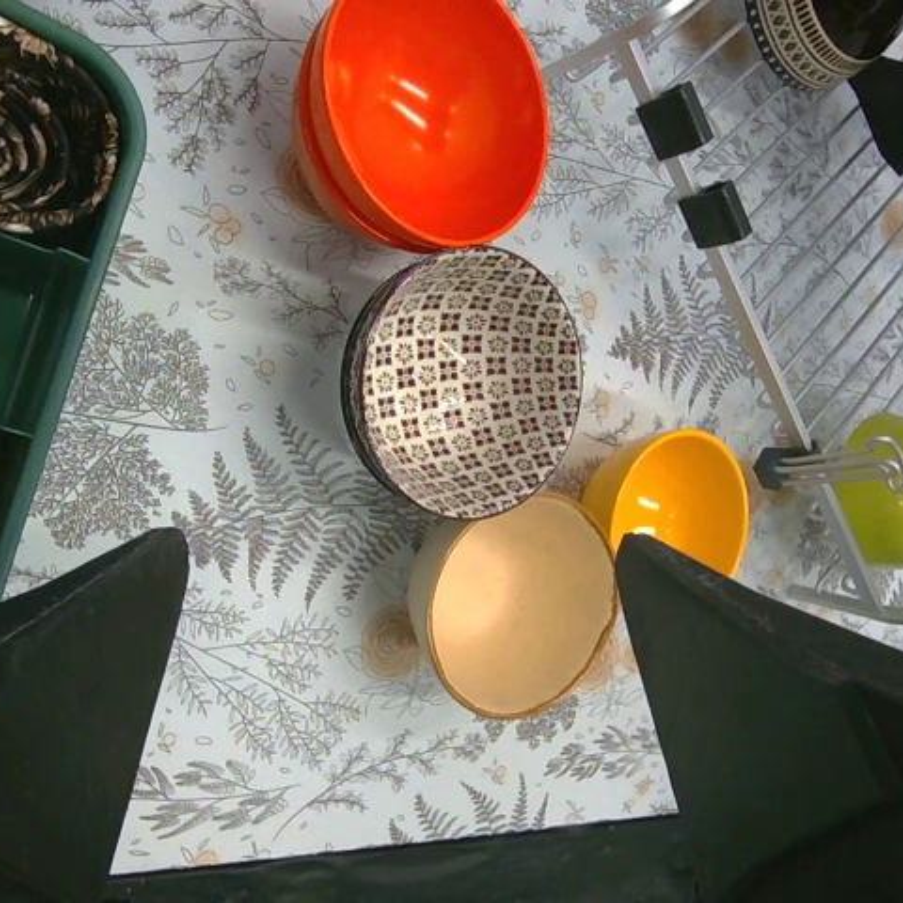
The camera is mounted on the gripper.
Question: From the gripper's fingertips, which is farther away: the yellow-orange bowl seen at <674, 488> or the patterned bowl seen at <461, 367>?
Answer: yellow-orange bowl

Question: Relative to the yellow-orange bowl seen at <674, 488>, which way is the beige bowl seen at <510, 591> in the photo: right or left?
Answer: left

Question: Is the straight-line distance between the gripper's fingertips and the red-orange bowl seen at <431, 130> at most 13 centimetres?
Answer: nope

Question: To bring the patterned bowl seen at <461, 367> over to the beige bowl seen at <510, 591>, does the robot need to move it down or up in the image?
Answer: down

